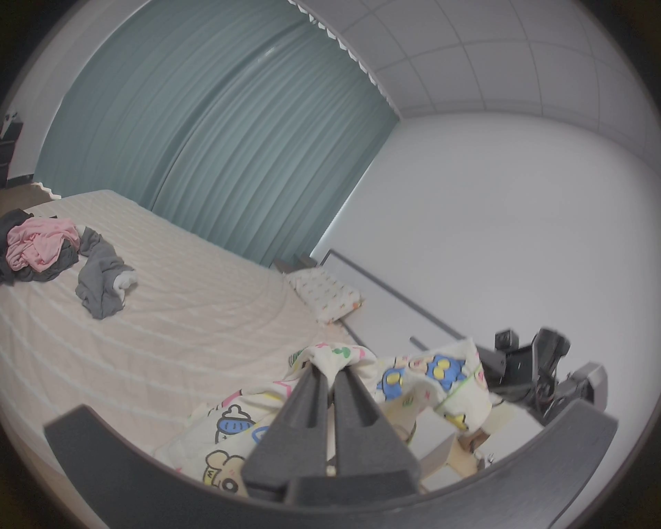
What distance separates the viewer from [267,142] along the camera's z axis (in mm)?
1389

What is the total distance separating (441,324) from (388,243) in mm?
744

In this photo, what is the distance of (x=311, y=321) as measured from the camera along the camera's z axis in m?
1.075

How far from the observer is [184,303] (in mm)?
534

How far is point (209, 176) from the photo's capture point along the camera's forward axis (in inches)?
49.74

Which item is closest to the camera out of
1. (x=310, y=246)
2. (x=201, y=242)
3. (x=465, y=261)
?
(x=465, y=261)

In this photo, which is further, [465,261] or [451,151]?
[451,151]

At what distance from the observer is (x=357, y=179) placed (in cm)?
203.2

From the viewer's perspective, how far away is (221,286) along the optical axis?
0.812m

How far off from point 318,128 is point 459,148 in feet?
4.479

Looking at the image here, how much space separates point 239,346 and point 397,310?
3.110ft

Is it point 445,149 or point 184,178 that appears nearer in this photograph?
point 184,178

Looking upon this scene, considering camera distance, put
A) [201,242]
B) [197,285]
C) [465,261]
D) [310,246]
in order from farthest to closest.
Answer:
1. [310,246]
2. [201,242]
3. [465,261]
4. [197,285]

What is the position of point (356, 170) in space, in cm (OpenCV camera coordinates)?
(32.1, -111.5, 196.5)

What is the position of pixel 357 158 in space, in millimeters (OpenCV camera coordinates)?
(339, -1242, 1914)

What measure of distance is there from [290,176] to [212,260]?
110.7cm

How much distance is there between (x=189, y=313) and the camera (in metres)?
0.512

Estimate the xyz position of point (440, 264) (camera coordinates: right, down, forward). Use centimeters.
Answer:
(71.5, 0.4, 103.9)

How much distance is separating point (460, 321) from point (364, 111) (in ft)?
7.531

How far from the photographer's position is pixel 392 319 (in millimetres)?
1107

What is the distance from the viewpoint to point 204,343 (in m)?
0.451

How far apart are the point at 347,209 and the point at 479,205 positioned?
1.322 meters

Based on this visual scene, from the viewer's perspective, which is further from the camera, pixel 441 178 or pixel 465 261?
pixel 441 178
